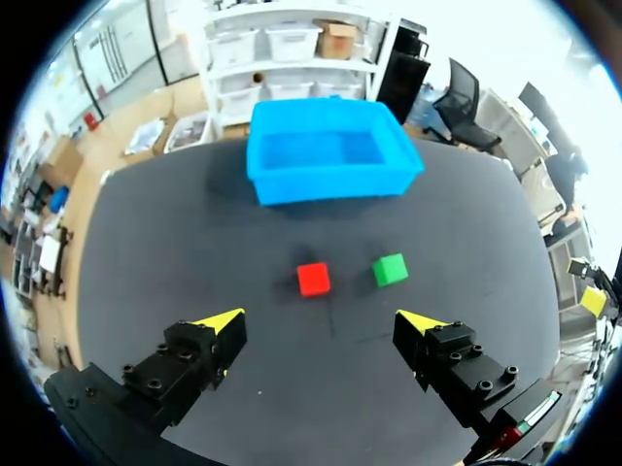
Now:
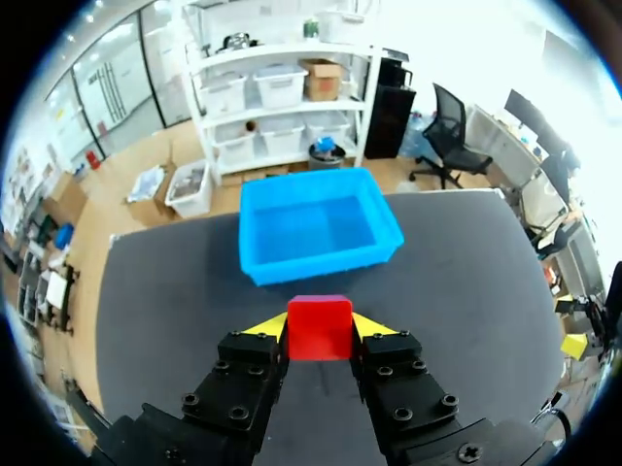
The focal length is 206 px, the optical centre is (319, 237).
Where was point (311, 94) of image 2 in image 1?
[323, 51]
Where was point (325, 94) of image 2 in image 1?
[337, 53]
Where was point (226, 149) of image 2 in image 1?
[231, 100]
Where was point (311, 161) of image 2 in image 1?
hidden
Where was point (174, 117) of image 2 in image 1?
[177, 75]
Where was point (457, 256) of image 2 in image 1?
[468, 206]
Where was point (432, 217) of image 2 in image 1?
[445, 166]
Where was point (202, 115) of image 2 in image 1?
[209, 66]
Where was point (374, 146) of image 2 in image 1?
hidden
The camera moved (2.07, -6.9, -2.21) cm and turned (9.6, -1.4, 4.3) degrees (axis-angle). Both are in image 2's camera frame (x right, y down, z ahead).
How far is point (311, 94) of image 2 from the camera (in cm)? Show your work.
In image 1: (323, 51)
Lens distortion: too large to triangulate
Depth by eye ≈ 104.0 cm
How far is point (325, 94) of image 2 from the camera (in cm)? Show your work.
In image 1: (337, 53)
Lens distortion: too large to triangulate
Depth by eye ≈ 104.5 cm
